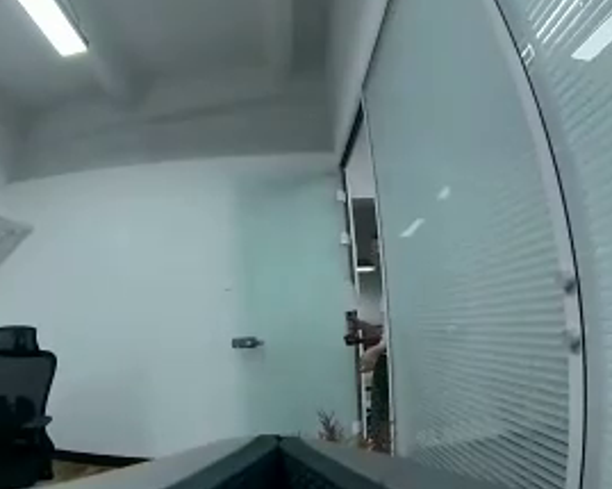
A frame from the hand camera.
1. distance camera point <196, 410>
2.290 m
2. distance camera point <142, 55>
2.627 m
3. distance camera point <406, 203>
1.307 m
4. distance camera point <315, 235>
2.586 m
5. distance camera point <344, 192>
2.658 m
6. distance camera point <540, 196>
0.584 m
